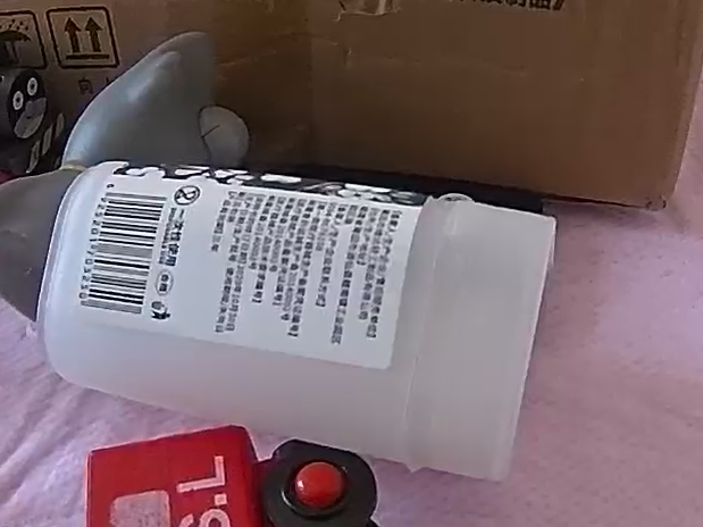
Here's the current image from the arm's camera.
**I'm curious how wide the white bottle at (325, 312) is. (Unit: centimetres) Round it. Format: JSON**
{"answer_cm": 4}

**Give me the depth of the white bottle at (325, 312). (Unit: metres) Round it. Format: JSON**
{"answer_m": 0.13}

